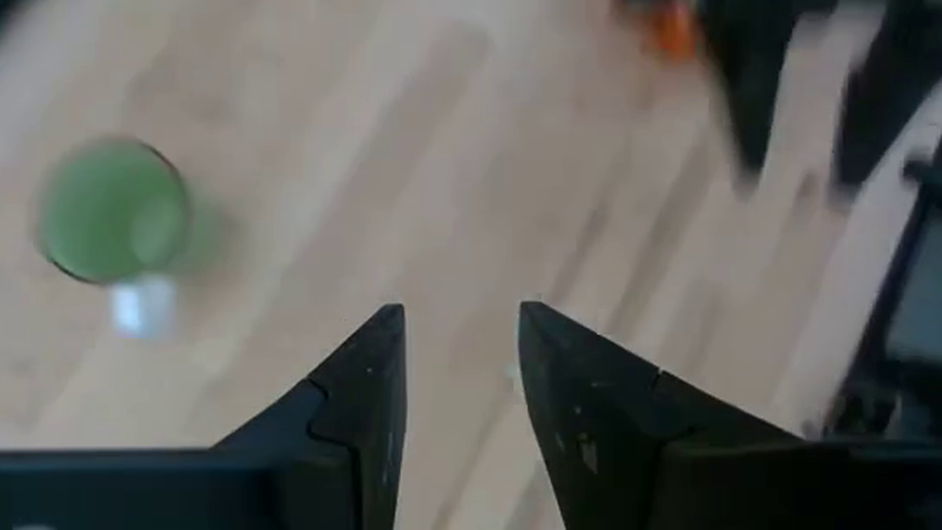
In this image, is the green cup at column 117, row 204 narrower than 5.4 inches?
Yes
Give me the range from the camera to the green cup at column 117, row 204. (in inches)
Approximately 14.2 inches.
